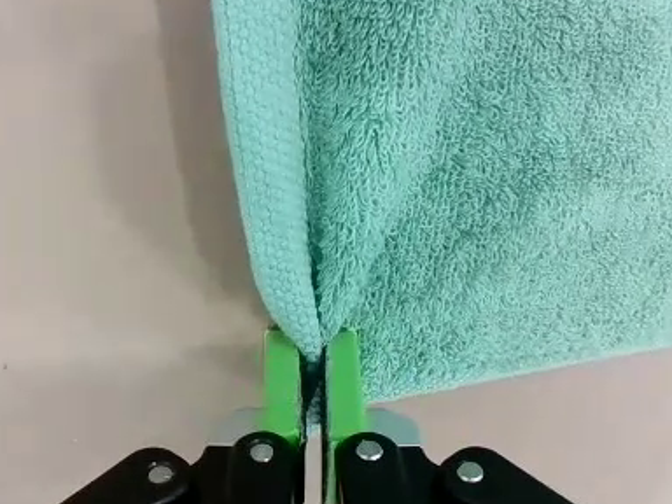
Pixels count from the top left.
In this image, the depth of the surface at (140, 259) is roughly 6 inches.
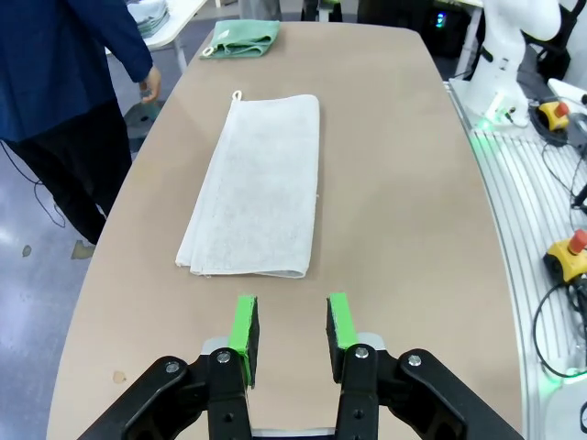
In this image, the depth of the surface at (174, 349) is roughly 14 inches.
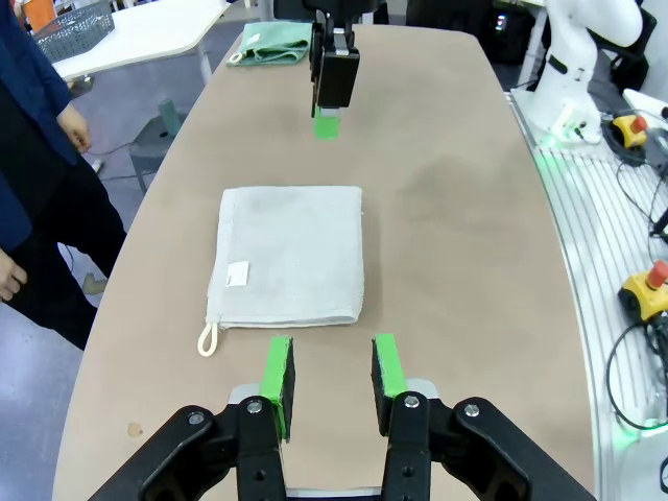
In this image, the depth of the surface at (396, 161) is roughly 21 inches.
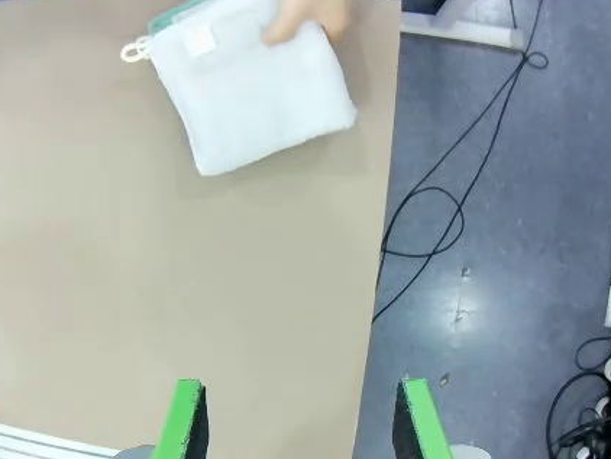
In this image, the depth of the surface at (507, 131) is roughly 57 inches.
